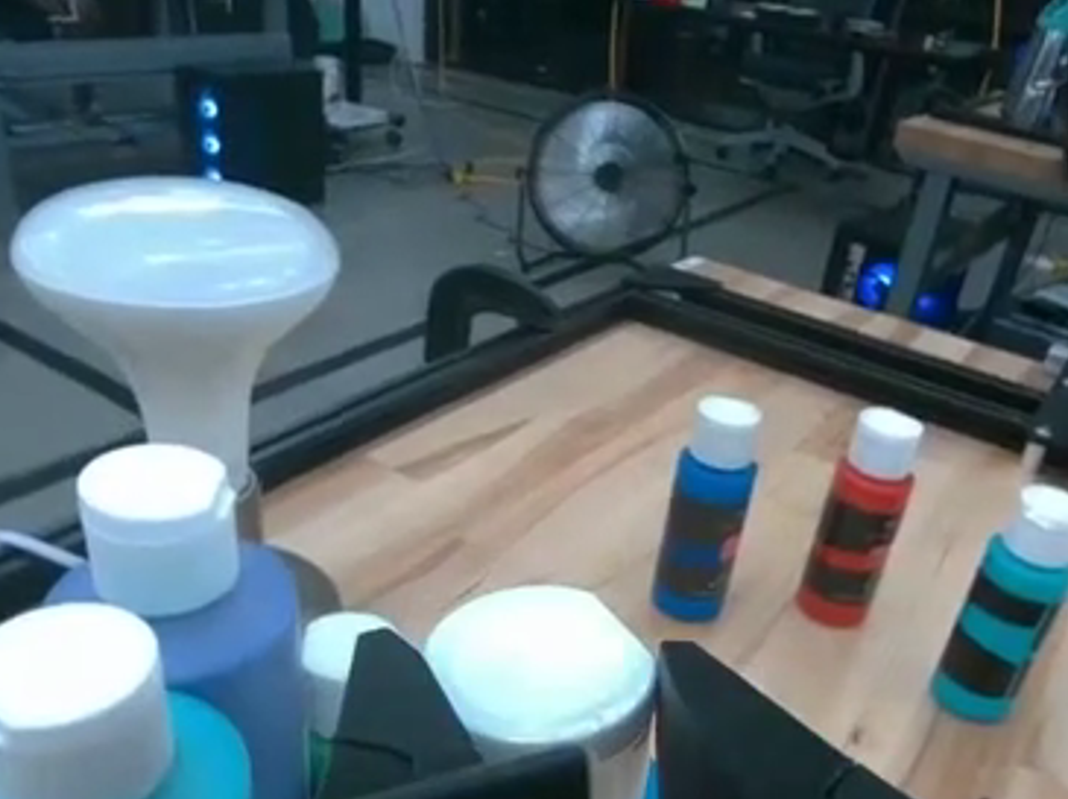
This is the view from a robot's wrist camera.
A robot reported the red bottle at pixel (873, 490) as the less distant object compared with the white-capped blue bottle at pixel (197, 580). Was that report accurate?
=> no
Turn this picture upside down. Is the red bottle at pixel (873, 490) then on the right or left of the white-capped blue bottle at pixel (197, 580)?
=> left
